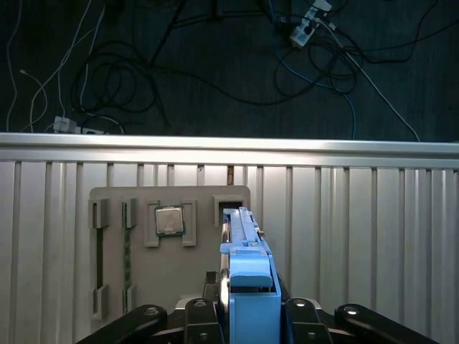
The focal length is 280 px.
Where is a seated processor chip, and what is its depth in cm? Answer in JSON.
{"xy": [169, 221], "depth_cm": 35.5}
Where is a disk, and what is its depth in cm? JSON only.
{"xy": [248, 279], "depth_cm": 11.3}
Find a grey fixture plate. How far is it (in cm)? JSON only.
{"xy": [194, 279], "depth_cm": 36.5}
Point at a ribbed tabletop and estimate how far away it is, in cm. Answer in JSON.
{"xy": [358, 236], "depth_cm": 38.6}
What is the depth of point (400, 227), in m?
0.392
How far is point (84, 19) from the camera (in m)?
1.208
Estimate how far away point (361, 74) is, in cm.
128.1
